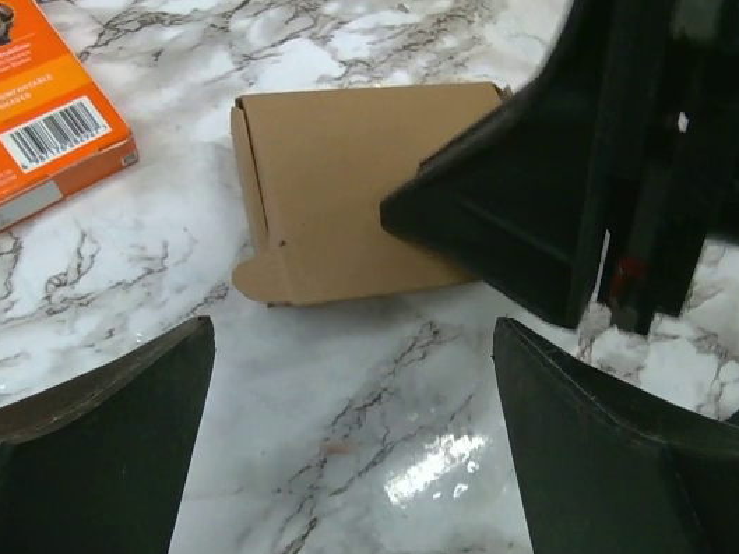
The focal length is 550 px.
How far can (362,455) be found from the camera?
0.23 meters

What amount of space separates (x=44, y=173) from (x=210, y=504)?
14.0 cm

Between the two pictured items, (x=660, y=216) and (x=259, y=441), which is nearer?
(x=660, y=216)

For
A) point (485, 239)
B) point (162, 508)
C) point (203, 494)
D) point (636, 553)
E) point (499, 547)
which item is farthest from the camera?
point (499, 547)

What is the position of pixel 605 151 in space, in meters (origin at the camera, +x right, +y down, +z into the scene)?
(0.051, -0.027, 0.117)

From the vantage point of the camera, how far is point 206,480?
21.3cm

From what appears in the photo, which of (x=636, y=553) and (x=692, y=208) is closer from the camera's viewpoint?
(x=636, y=553)

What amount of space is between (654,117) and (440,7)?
0.23 m

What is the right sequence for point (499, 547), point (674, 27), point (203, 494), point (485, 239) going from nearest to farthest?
point (674, 27) → point (485, 239) → point (203, 494) → point (499, 547)

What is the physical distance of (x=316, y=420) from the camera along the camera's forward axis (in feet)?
0.75

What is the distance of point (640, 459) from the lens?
0.07 meters

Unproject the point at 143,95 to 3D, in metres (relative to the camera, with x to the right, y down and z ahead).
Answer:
(-0.103, -0.082, 0.245)

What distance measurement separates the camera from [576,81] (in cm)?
12.0

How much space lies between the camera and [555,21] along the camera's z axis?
1.058 ft

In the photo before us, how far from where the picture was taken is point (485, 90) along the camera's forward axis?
255 millimetres

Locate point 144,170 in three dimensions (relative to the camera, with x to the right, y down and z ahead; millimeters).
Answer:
(-98, -46, 237)

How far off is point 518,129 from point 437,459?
154 mm

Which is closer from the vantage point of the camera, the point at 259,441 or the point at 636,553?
the point at 636,553

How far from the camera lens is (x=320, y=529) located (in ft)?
0.72

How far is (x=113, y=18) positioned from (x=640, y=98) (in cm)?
24.2

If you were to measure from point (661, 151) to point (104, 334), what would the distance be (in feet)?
0.66

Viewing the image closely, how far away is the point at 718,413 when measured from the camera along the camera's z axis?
28.0cm

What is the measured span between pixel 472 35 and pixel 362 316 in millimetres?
175
